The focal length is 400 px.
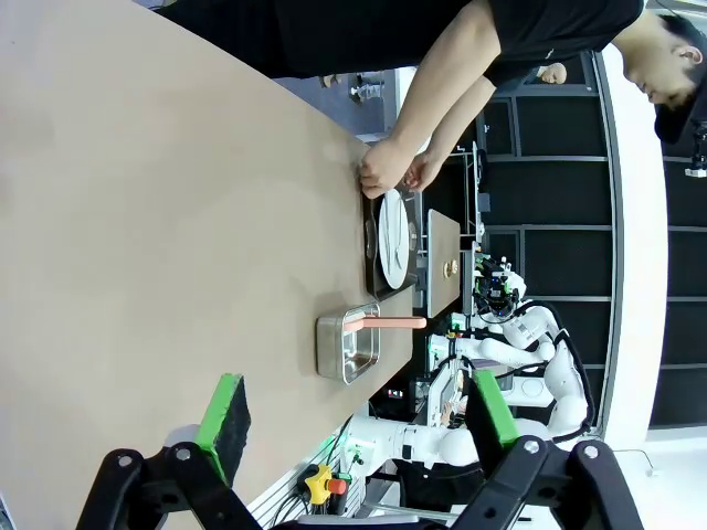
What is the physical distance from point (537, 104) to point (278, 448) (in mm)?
4926

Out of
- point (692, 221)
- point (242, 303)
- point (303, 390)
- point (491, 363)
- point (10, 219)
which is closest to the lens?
point (10, 219)

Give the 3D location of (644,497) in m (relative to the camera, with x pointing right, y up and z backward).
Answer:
(2.789, -2.166, -2.645)

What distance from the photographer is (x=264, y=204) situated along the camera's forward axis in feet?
1.72

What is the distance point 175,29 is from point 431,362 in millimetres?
2068

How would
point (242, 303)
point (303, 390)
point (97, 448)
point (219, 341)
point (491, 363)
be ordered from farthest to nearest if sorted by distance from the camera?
point (491, 363), point (303, 390), point (242, 303), point (219, 341), point (97, 448)

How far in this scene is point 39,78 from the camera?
219 mm

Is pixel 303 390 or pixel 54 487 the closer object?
pixel 54 487

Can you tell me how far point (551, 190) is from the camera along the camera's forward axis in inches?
165.98

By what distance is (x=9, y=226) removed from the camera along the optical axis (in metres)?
0.21

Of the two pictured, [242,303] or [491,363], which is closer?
[242,303]

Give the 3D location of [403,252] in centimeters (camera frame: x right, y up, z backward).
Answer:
(13.7, 5.1, -107.7)

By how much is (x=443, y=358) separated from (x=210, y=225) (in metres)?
1.96

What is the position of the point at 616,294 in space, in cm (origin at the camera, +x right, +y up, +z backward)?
(289.6, -25.5, -373.7)

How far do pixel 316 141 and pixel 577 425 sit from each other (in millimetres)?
965

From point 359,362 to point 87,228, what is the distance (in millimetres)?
583

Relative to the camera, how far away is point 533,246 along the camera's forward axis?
4334 mm

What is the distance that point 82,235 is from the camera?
0.28 meters

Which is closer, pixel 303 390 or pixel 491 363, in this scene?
pixel 303 390

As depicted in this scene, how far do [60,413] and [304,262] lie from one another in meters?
0.43

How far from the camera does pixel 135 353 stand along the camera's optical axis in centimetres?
33.0

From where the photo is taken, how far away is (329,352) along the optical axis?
641 mm

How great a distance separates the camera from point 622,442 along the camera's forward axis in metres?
3.55
